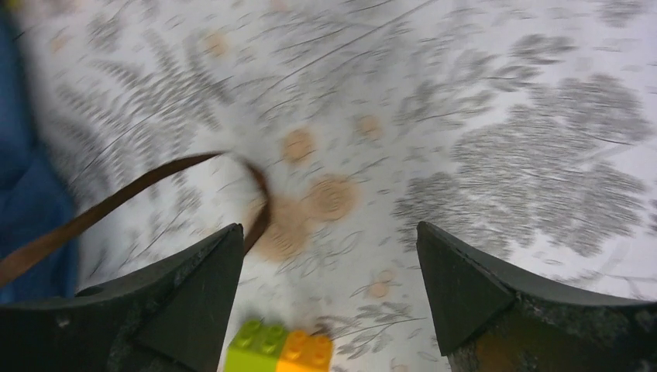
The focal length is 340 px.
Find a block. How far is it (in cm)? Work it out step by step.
Location: (259, 341)
Endpoints: (230, 343), (280, 354)
Apparent size = √((280 - 230)² + (354 - 343)²) = 51 px
Real size ≈ 3.2 cm
Distance from the camera = focal length · real size / apparent size = 340 · 3.2 / 51 = 21.3 cm
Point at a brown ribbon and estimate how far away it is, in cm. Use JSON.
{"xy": [124, 195], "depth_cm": 22.8}
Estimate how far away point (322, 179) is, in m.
0.21
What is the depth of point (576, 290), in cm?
7.6
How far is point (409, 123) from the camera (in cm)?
20.2
